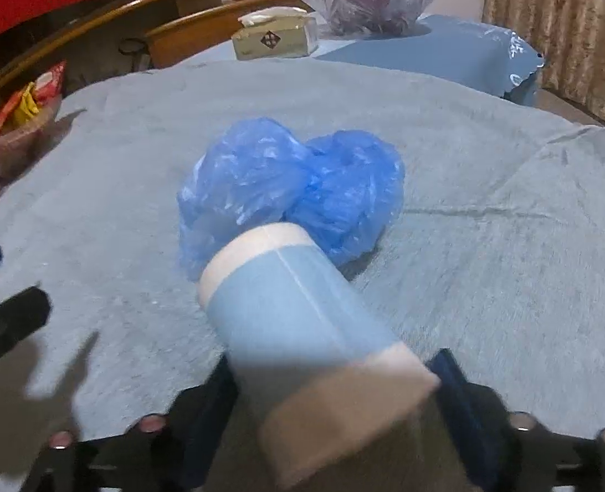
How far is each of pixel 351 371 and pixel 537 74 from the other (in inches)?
34.57

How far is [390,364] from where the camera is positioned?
0.283ft

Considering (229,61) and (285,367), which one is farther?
(229,61)

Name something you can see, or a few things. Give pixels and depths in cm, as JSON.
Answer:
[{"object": "counter", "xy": [529, 275], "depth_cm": 13.8}, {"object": "paper cup", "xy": [305, 325], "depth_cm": 9.1}]

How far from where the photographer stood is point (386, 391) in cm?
8.0

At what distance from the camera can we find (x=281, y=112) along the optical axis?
0.30m

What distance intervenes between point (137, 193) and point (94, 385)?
0.530 ft

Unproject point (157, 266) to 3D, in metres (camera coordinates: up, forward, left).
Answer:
(-0.011, 0.190, 0.087)

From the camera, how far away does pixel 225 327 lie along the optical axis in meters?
0.10

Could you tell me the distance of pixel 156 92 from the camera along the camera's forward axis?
0.46 m

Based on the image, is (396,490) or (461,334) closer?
(396,490)

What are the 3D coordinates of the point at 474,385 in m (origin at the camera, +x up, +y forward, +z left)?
(-0.039, 0.081, -0.048)

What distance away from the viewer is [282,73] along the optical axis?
38.1 centimetres

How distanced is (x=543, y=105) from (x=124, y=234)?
192.8 cm

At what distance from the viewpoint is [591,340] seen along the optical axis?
0.11m

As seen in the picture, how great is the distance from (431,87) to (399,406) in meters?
0.32

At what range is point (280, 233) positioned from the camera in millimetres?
113

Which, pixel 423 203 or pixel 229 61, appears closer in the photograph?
pixel 423 203
